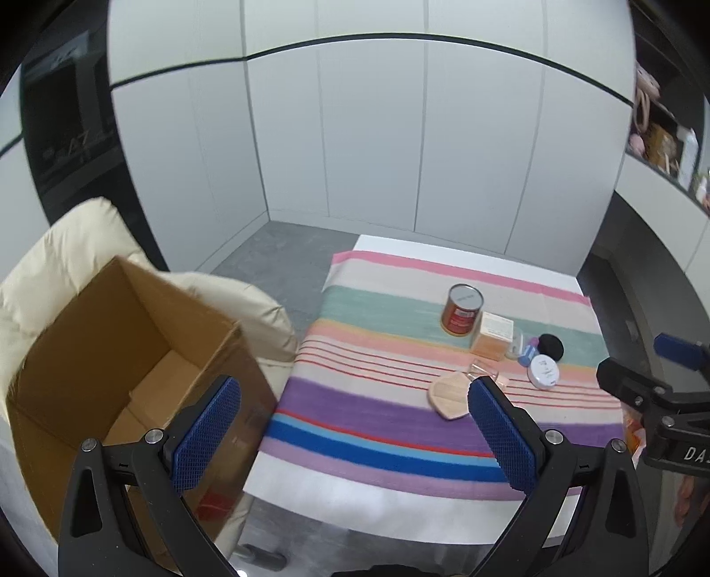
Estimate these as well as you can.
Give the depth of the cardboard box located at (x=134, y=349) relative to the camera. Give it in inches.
13

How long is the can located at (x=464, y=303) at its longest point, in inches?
3

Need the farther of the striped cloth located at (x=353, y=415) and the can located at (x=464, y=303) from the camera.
can

